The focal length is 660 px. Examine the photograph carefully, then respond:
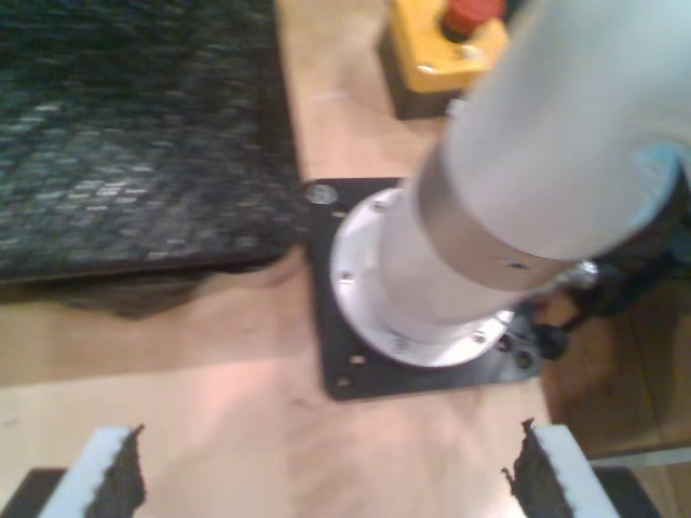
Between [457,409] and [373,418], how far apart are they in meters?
0.06

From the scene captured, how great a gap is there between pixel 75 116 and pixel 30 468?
183 millimetres

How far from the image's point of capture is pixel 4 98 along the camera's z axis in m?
0.31

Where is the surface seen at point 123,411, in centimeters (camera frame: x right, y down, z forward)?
(-12.3, 8.2, 36.6)

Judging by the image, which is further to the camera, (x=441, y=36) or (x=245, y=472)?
(x=441, y=36)

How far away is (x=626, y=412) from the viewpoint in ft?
4.12

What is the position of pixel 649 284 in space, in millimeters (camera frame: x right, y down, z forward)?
(563, 38, 1237)

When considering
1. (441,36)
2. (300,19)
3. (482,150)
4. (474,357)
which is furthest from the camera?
(300,19)

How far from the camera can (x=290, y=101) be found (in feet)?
1.21

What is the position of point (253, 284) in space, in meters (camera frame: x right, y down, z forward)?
(-0.058, 0.013, 0.409)

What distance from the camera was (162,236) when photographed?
0.997 feet

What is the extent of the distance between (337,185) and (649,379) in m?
1.08

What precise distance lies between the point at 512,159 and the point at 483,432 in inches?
9.60

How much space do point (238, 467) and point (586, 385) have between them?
40.70 inches

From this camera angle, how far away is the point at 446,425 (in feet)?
1.34

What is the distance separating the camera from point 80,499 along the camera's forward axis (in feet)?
0.34

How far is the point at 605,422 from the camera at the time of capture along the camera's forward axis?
1.24 metres

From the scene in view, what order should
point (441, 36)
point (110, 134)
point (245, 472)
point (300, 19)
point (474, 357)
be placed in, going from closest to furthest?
point (110, 134)
point (245, 472)
point (474, 357)
point (441, 36)
point (300, 19)

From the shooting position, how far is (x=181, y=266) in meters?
0.31

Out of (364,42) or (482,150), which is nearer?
(482,150)

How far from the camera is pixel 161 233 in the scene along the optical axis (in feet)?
1.00

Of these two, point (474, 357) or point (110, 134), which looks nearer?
point (110, 134)

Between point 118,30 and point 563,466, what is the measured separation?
12.66 inches
